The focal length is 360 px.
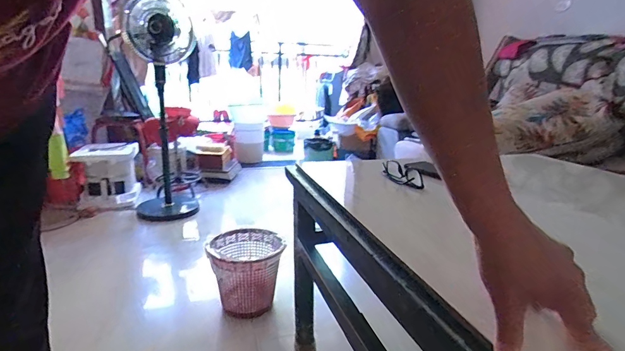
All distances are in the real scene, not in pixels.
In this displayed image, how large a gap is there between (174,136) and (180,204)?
46.7 cm

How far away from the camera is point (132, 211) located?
2230 mm

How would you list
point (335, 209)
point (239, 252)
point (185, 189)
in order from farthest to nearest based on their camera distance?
point (185, 189) > point (239, 252) > point (335, 209)

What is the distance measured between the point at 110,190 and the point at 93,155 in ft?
0.87

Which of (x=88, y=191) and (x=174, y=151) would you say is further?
(x=174, y=151)

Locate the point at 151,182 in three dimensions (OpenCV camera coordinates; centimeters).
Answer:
(-118.4, 4.9, 267.9)

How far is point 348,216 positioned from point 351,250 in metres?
0.06

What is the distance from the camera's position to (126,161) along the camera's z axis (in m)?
2.41

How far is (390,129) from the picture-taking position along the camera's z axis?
2.72 meters

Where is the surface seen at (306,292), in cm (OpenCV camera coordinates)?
(-1.9, 35.4, 109.6)

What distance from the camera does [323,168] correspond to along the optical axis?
1.89 m

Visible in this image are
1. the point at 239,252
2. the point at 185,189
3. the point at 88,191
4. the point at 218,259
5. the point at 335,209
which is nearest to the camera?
the point at 335,209

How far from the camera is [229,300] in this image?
1202 millimetres

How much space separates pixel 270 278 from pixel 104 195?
154.9cm

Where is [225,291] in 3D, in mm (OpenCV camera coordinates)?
(-287, 382, 1196)

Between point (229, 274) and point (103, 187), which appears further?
point (103, 187)

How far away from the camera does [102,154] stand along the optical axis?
93.36 inches

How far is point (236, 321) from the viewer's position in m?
1.20

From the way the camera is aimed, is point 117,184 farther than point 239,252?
Yes

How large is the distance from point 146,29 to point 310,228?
1522 millimetres

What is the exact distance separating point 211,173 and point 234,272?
1812 mm

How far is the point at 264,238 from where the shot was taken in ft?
4.45

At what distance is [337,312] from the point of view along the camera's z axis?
658 millimetres
